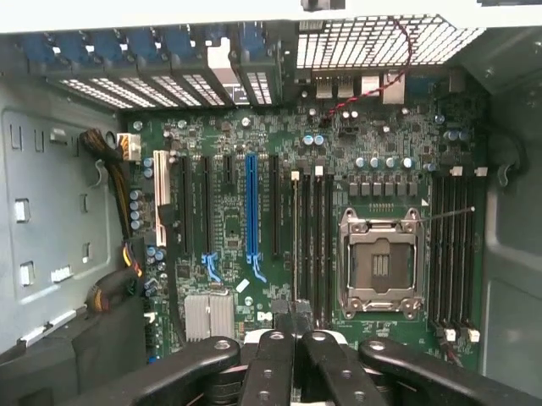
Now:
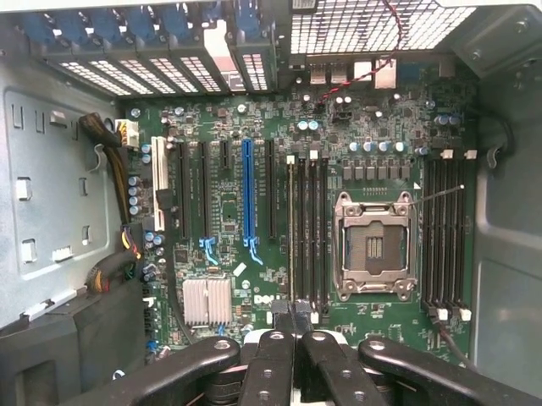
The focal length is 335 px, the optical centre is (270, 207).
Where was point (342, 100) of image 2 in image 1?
[349, 114]
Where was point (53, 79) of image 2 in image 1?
[53, 96]
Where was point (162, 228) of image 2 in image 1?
[163, 244]
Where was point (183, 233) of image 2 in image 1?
[185, 248]
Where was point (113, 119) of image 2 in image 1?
[114, 133]
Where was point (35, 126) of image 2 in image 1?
[34, 145]
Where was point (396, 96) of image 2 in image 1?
[404, 110]
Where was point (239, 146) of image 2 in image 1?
[242, 161]
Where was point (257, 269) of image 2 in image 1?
[261, 285]
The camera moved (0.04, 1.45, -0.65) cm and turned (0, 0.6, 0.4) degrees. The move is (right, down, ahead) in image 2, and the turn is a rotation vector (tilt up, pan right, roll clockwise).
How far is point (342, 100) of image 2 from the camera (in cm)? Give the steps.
In image 1: (349, 114)
Lens distortion: small
With the camera's turn undone = (349, 114) rotated by (0, -0.6, -0.4) degrees = (345, 114)
Shift in y = 114 - 100 = 14 px
Pixels from centre = 114 - 207 = -93 px
Depth = (focal length × move down - pixels from centre × move ahead) / shift = (335 × 1.45 - (-93) × (-0.65)) / 14 = (485.75 - 60.45) / 14 = 425.3 / 14 = 30.4 cm
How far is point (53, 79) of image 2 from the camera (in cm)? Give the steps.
In image 1: (53, 96)
Lens distortion: small
With the camera's turn undone = (53, 96) rotated by (0, -0.6, -0.4) degrees = (47, 97)
Shift in y = 97 - 79 = 18 px
Pixels from centre = 97 - 207 = -110 px
Depth = (focal length × move down - pixels from centre × move ahead) / shift = (335 × 1.45 - (-110) × (-0.65)) / 18 = (485.75 - 71.5) / 18 = 414.25 / 18 = 23.0 cm
